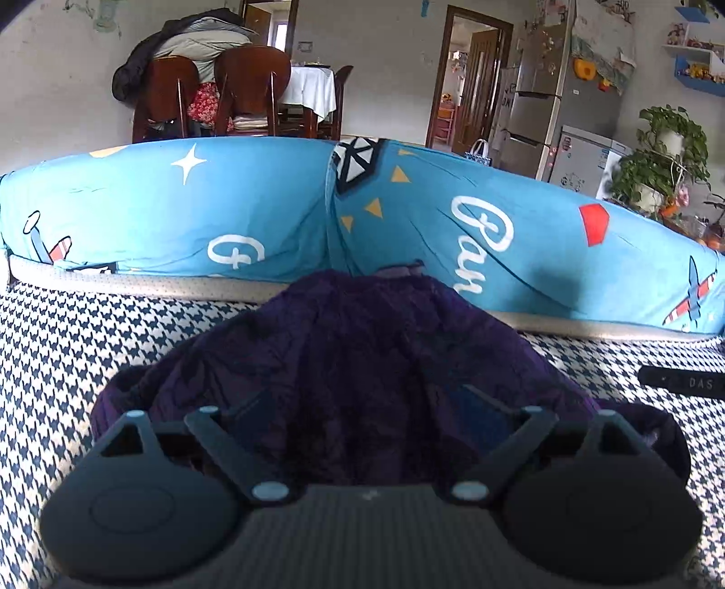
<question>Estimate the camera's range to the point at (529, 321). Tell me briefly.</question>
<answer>About 40.1cm from the camera.</answer>
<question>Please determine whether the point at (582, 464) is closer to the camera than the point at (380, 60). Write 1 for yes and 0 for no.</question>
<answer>1</answer>
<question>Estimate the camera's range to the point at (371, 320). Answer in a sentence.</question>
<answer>The camera is 29.5cm from the point at (371, 320).</answer>
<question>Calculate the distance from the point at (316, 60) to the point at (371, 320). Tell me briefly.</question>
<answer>408.9cm or so.</answer>
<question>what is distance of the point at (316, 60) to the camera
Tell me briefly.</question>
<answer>Around 308.2cm.</answer>
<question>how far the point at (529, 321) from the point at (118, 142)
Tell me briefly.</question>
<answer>Just about 183.3cm.</answer>
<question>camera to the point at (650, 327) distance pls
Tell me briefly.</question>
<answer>About 42.2cm from the camera.</answer>
